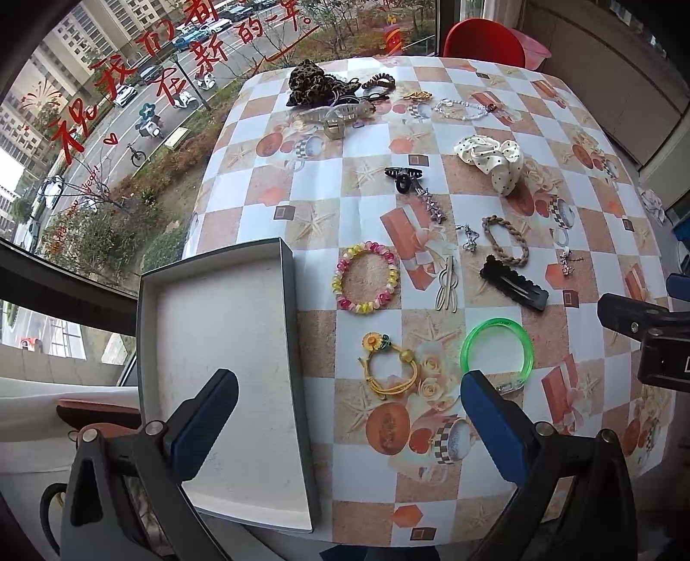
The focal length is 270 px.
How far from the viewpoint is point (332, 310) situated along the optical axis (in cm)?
26.5

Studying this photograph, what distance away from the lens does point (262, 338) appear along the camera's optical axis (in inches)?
10.34

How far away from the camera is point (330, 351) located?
0.836ft

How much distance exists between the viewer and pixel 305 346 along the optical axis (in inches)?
10.22

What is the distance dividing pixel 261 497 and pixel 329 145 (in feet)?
1.467

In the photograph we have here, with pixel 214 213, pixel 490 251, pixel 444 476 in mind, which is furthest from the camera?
pixel 214 213

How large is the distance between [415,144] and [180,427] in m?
0.369

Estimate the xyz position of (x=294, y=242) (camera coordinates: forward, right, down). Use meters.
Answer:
(0.291, -0.060, -0.059)

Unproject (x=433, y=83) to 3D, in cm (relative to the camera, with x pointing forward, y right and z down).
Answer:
(33.9, 14.9, -36.9)

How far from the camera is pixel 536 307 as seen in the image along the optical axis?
8.73 inches

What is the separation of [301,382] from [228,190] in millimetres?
273

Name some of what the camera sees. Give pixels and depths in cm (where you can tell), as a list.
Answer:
- empty grey box (224, 327): 27.1 cm
- pink-yellow bead bracelet (365, 277)
- green bangle (495, 351)
- yellow flower hair tie (391, 364)

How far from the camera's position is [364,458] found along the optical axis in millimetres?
223

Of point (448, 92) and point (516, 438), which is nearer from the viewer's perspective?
point (516, 438)

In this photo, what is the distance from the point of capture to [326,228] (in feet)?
0.951

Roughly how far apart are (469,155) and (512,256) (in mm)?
130

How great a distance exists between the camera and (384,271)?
269mm

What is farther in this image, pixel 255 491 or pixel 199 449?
pixel 255 491
